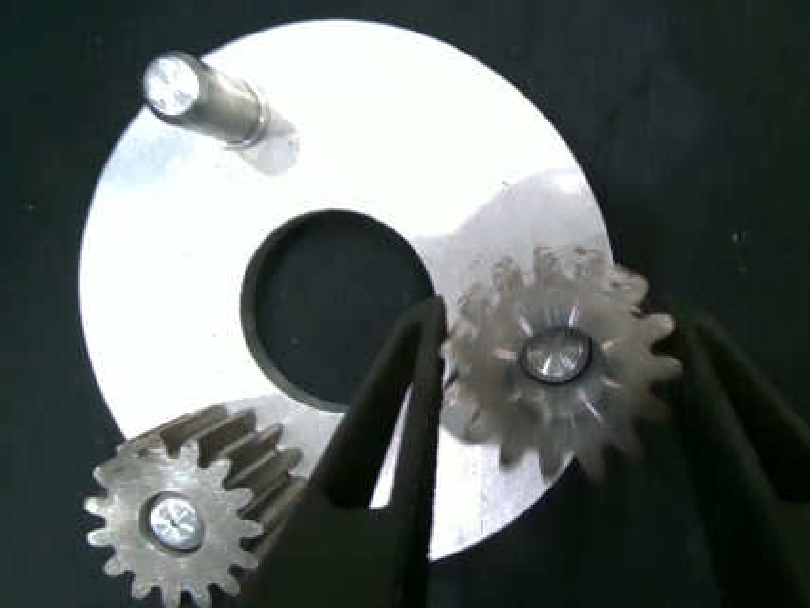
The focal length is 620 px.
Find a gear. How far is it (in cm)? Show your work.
Pixel: (556, 366)
Edges: (457, 323), (651, 392)
Apparent span = sqrt((651 - 457)**2 + (392 - 323)**2) = 206 px
Physical span ~ 3.5 cm
Depth = focal length * physical span / apparent span = 620 * 3.5 / 206 = 10.5 cm
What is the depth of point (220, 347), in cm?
15.9
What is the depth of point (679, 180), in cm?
14.9
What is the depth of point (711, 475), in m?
0.093
